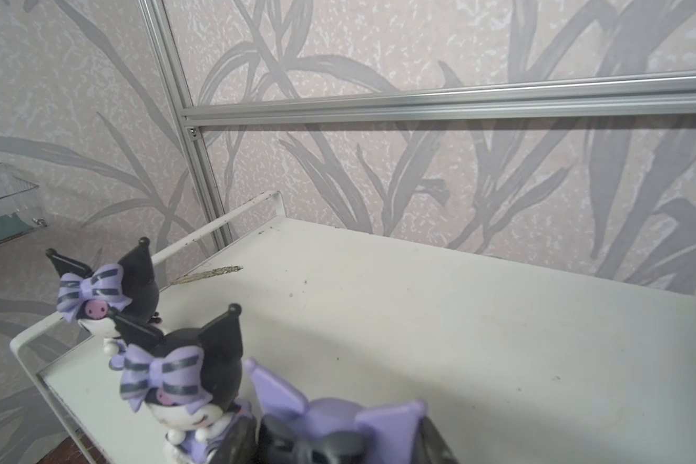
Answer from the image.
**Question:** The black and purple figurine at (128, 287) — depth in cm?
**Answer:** 16.4 centimeters

